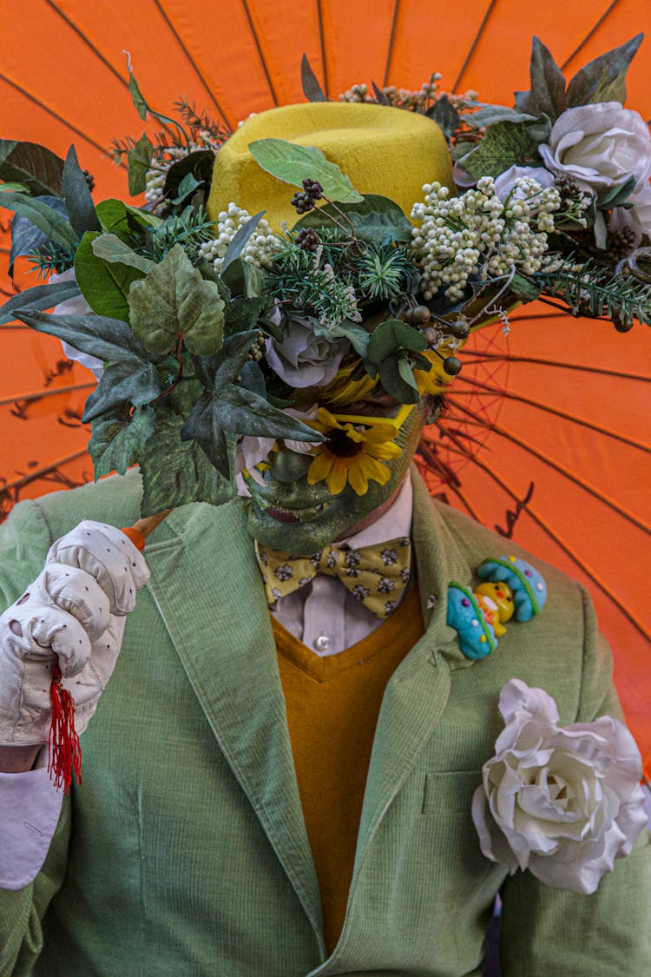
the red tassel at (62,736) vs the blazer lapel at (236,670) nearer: red tassel
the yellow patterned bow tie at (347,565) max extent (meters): 0.127
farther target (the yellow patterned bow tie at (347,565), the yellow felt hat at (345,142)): yellow patterned bow tie
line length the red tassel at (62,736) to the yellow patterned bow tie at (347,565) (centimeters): 38.6
